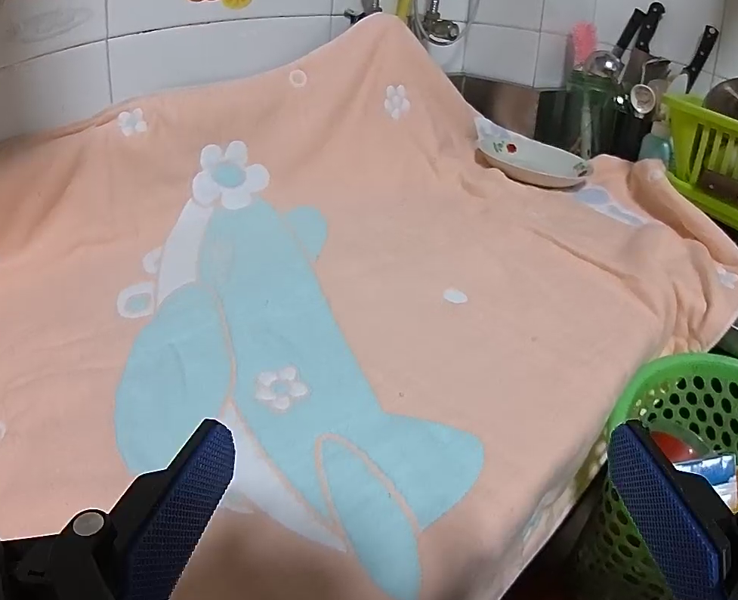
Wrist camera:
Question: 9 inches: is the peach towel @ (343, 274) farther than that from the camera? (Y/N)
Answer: Y

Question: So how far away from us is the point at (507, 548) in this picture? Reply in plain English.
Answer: Close to 9 inches.

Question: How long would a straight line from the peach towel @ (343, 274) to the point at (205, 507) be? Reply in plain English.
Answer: Roughly 13 inches.

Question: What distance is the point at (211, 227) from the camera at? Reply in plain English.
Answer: Looks like 20 inches.

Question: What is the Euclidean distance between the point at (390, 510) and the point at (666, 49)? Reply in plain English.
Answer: Somewhere around 37 inches.

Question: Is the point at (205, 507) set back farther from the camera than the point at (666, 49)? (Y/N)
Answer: N

